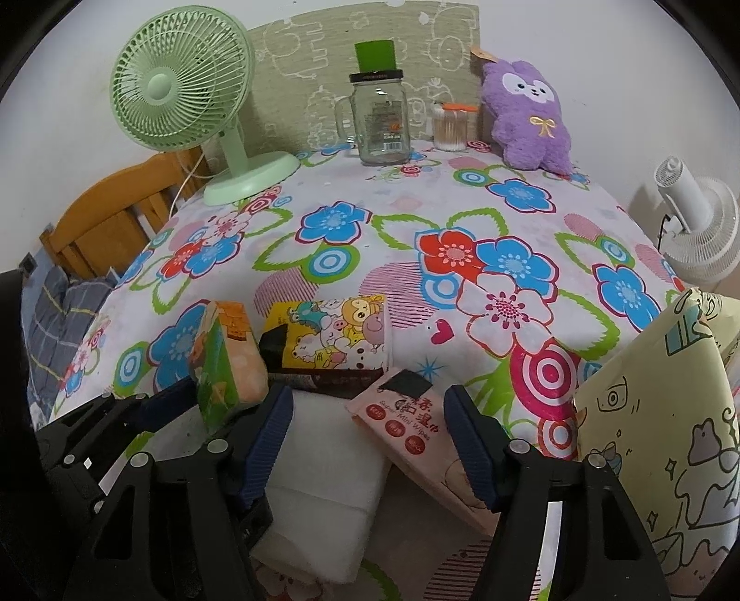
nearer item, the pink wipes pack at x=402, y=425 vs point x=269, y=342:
the pink wipes pack at x=402, y=425
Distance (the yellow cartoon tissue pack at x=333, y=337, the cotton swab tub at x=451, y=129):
15.3in
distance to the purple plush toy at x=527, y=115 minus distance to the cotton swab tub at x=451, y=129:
-3.0in
